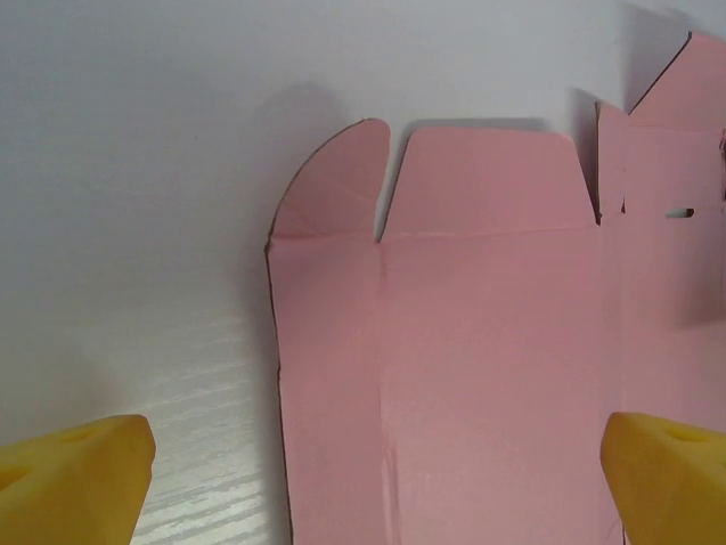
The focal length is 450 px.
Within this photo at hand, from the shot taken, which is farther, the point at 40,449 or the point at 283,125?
the point at 283,125

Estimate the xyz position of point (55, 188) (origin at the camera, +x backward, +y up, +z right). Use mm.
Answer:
(-94, 18, -65)

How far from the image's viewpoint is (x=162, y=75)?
10.3 cm

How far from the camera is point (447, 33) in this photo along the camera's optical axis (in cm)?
14.4

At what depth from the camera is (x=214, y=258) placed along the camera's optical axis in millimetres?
112

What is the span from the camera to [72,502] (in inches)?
2.79

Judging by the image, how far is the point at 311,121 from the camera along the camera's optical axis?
123 millimetres

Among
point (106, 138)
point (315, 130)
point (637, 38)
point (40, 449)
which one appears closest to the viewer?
point (40, 449)

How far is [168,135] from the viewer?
10.4 centimetres

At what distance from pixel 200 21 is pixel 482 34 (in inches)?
3.74

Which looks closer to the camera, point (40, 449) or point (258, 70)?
point (40, 449)

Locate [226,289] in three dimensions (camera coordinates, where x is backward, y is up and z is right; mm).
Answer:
(-114, -4, -35)

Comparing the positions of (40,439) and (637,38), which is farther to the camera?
(637,38)

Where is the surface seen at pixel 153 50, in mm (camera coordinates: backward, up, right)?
(-101, 51, -48)

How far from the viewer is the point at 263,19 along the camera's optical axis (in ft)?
0.374

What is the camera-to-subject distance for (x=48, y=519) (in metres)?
0.066

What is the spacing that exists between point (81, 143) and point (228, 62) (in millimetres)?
39

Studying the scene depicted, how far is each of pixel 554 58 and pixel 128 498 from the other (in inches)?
7.78

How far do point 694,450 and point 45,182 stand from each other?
0.432ft

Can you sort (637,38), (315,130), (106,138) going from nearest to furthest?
(106,138), (315,130), (637,38)

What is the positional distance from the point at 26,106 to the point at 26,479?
0.072m

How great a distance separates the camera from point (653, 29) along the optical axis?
0.685 ft

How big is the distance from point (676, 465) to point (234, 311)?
0.318 ft
